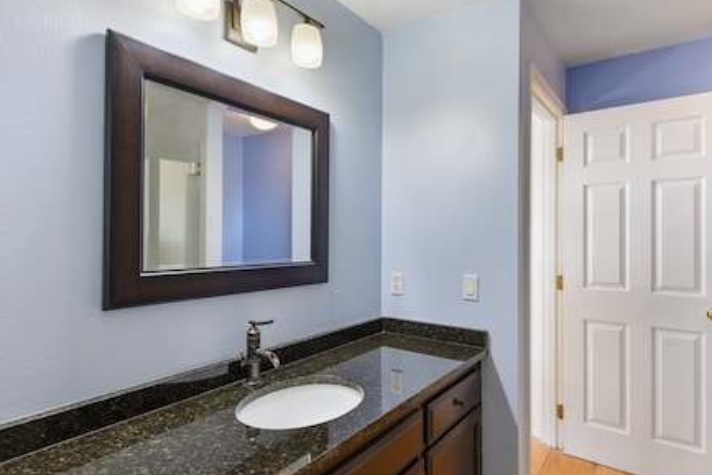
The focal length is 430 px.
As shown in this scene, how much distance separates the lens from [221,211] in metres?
1.44

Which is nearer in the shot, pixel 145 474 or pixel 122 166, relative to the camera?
pixel 145 474

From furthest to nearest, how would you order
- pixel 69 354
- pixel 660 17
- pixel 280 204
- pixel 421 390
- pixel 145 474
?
pixel 660 17
pixel 280 204
pixel 421 390
pixel 69 354
pixel 145 474

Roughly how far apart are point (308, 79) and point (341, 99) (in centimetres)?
22

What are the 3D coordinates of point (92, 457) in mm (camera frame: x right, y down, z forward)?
(-595, 499, 979)

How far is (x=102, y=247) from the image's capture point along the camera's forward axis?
3.74 ft

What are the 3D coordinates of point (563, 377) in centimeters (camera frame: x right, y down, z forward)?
(125, 84, 254)

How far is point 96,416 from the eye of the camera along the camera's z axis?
1103 millimetres

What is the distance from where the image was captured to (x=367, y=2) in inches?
76.3

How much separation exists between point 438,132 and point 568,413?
6.06 ft

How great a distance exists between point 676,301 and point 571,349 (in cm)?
60

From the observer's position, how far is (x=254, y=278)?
1534 mm

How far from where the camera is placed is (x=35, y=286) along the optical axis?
1019mm

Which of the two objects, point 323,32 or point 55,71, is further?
point 323,32

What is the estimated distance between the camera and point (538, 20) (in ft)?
6.88

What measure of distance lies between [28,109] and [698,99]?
2792 mm

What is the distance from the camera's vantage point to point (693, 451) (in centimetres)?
214

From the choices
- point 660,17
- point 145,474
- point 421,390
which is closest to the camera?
point 145,474

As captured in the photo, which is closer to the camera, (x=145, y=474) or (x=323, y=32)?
(x=145, y=474)

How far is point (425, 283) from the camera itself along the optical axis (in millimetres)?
2071

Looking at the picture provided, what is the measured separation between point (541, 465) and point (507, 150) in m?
1.83

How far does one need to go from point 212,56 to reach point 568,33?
1.86m

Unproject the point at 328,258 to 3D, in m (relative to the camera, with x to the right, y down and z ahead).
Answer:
(-0.12, 0.09, 1.88)
